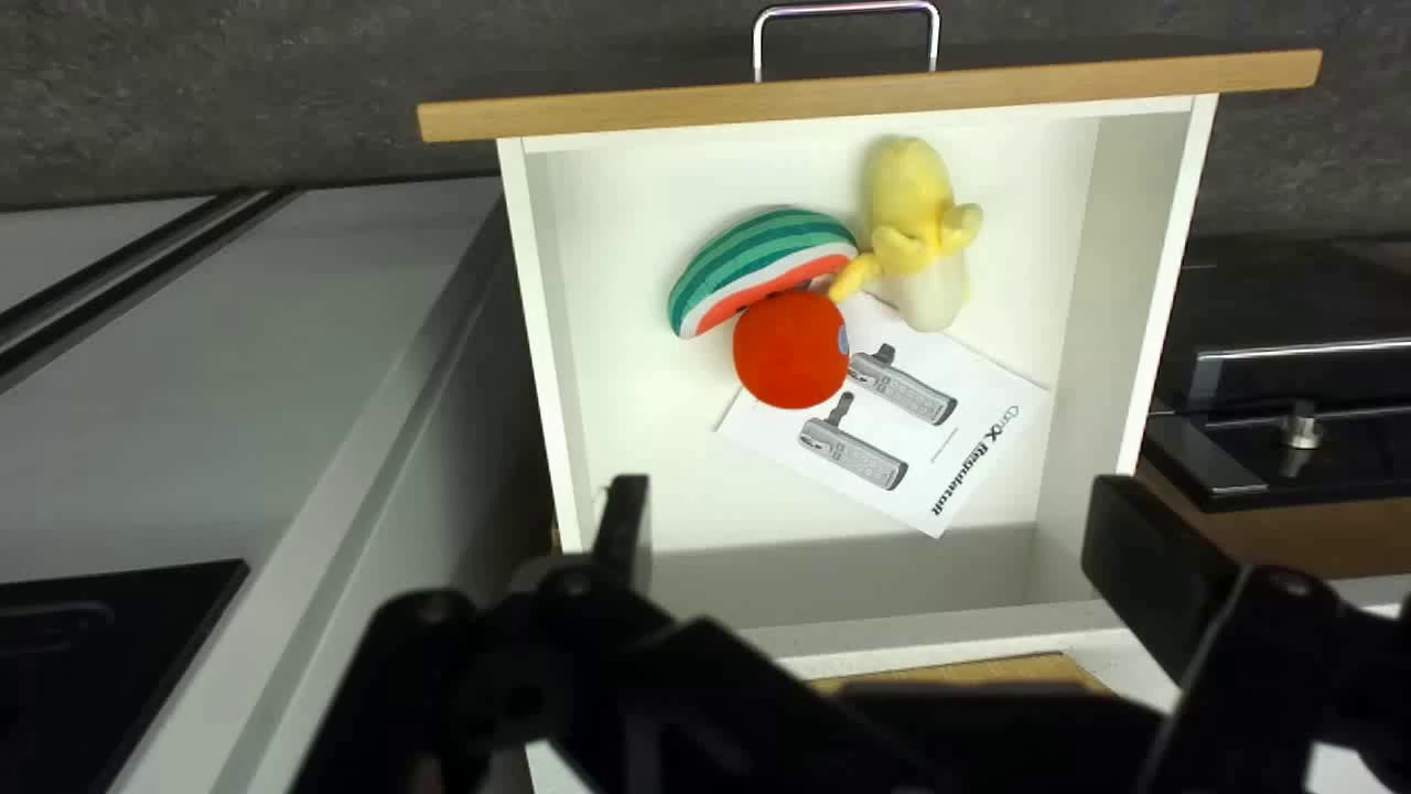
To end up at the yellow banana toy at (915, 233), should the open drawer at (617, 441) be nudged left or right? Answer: Right
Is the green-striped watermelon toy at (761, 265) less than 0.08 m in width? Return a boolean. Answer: True
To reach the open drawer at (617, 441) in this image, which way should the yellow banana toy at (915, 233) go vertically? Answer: Down
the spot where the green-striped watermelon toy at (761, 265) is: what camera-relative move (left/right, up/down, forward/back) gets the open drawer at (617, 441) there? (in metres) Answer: 0.103 m right, 0.118 m up and 0.113 m back
